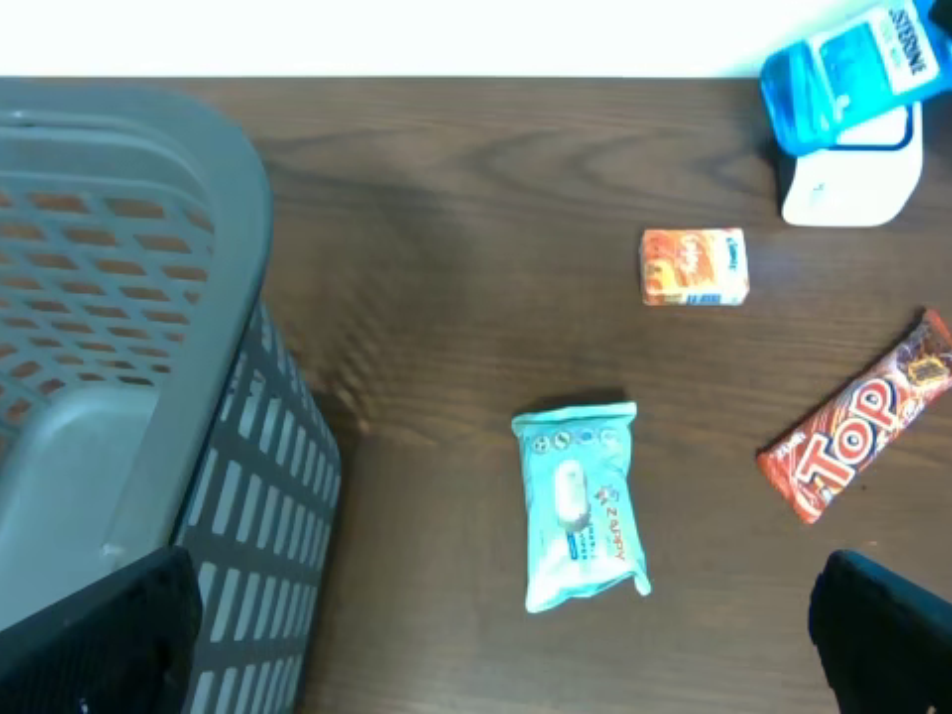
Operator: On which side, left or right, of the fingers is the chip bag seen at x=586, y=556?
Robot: right
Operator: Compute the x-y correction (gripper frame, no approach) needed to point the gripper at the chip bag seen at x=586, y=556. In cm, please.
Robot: right 5.3 cm, then down 20.9 cm
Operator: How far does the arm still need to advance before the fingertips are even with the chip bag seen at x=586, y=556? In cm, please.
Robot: 22.8 cm
